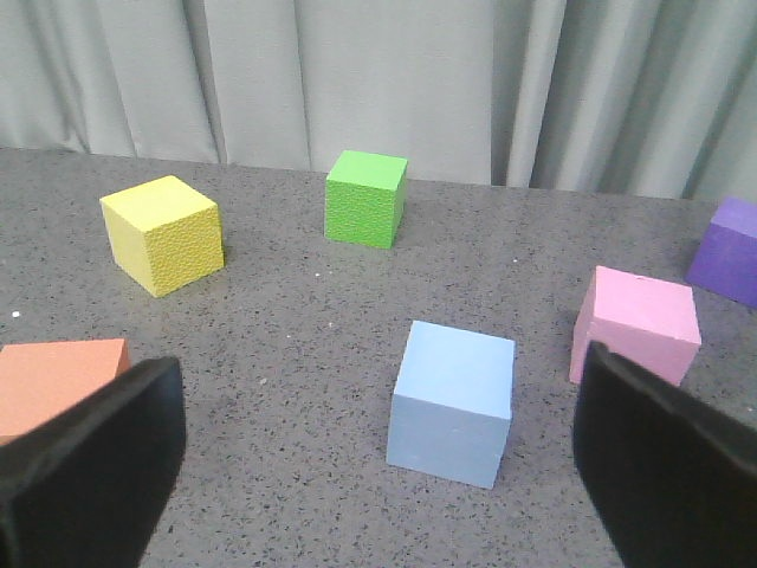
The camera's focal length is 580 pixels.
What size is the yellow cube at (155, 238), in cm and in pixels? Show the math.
True size: about 9.0 cm
Edge pixels: (112, 252), (219, 218)
Size in pixels = sqrt((219 - 112)^2 + (252 - 218)^2) = 112 px
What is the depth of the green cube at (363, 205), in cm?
52.8
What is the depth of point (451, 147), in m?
0.61
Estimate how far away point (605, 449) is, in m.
0.09
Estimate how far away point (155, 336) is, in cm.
40.7
